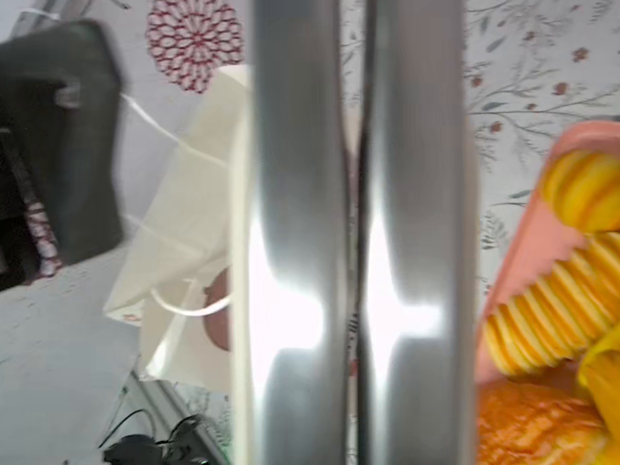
**From this vantage point, how far off is the point at 114,216?**
14.7 centimetres

**Find the distance between the point at 5,144 and the camera.**
15.9 centimetres

**Along the viewing direction, how far away is the point at 4,158?**
16.0 centimetres

**How far is the point at 613,345 from where the picture was taken?**
31.3 centimetres

**Check: the point at 528,169 nearer than 27 centimetres to camera?**
no

**Camera-to-point at 568,362 range?**
35.6 centimetres

**Compute the depth of the point at 29,324 in camera coordinates.**
75.9 centimetres

